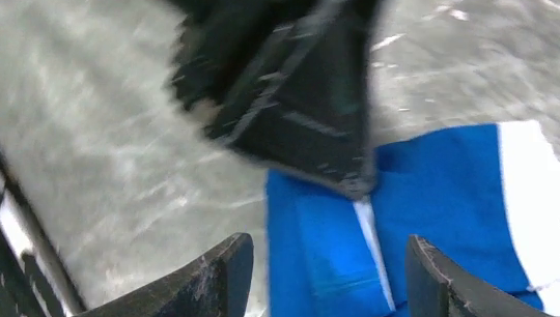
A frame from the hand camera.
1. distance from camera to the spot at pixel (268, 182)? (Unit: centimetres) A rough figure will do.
22 centimetres
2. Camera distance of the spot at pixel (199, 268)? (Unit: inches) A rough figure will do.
4 inches
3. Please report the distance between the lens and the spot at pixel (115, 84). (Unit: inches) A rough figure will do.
10 inches
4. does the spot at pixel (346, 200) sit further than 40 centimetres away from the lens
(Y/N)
N
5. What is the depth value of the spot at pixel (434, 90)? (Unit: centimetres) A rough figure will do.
25 centimetres
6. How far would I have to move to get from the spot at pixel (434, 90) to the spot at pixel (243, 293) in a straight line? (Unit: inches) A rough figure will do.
6 inches
